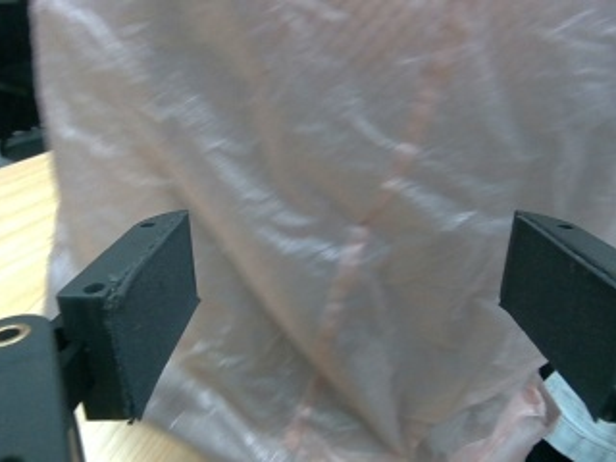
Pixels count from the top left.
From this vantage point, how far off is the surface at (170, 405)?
Around 22.9 cm.
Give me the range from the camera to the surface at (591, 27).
Around 13.8 cm.
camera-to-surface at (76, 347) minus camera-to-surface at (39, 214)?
Around -35.7 cm.
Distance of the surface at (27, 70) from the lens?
Around 171.6 cm.
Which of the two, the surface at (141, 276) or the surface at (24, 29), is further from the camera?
The surface at (24, 29).
